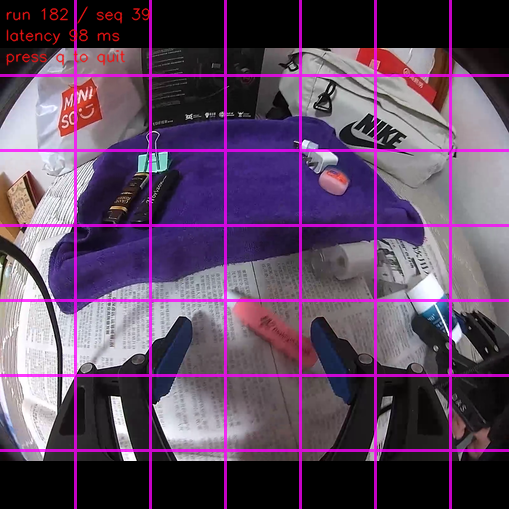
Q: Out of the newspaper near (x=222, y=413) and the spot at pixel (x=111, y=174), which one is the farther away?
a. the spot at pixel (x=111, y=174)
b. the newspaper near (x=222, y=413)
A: a
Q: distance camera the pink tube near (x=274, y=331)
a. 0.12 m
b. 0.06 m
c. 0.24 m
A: a
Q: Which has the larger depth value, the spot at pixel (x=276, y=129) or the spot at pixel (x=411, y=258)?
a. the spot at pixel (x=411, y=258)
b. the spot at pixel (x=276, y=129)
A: b
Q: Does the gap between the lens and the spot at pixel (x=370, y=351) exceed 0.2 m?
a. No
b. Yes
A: a
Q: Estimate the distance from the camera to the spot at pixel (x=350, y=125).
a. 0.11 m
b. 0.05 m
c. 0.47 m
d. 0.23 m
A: d
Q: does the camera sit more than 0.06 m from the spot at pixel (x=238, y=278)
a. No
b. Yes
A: b
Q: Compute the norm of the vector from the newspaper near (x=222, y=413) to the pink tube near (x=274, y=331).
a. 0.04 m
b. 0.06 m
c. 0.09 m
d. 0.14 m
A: b
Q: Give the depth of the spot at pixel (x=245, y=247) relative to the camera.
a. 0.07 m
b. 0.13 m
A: b
